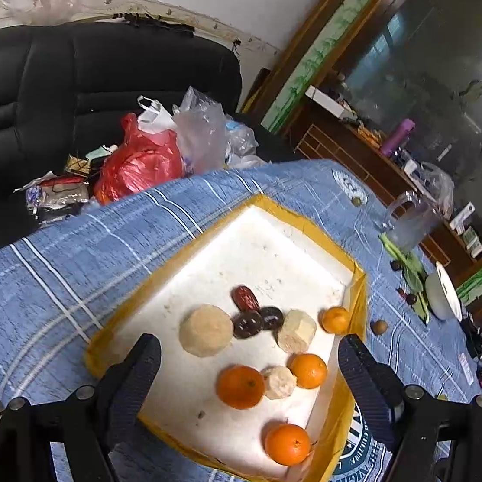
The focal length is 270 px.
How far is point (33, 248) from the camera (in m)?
0.174
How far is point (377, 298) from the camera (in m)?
0.379
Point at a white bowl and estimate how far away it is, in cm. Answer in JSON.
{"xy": [442, 298], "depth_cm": 45.4}
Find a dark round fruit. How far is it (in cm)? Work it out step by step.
Position in the image: (247, 323)
Opposite edges: (246, 311), (248, 337)
Size in pixels = sqrt((248 - 246)**2 + (337 - 311)**2) = 26 px
Real size ~ 2.3 cm
Distance from the camera = focal length * real size / size in pixels = 270 * 2.3 / 26 = 23.9 cm
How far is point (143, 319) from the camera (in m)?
0.196
